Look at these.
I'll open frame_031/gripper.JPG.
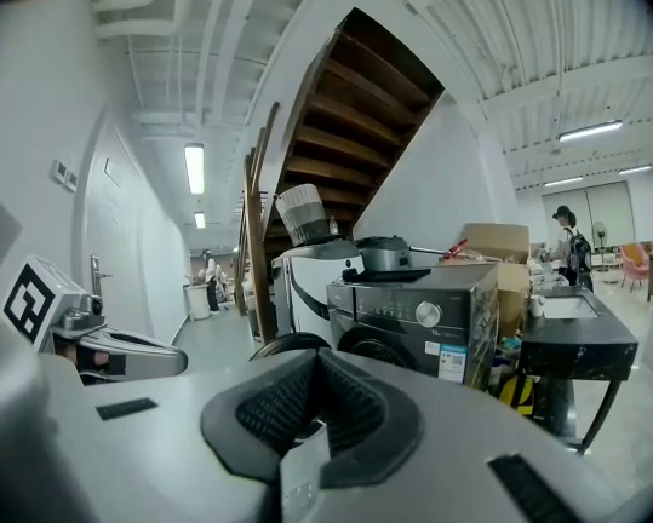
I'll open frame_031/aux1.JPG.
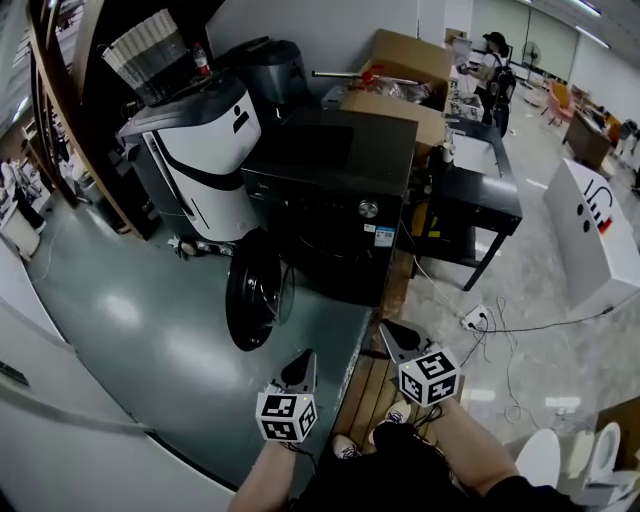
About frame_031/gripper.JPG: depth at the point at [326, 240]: 125 cm
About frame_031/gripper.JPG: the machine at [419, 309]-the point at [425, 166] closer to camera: the machine at [419, 309]
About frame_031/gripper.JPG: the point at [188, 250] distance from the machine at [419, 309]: 480 cm
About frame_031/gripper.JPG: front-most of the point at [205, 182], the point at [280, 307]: the point at [280, 307]
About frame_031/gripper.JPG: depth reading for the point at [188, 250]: 370 cm
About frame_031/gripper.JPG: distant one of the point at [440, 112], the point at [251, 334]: the point at [251, 334]
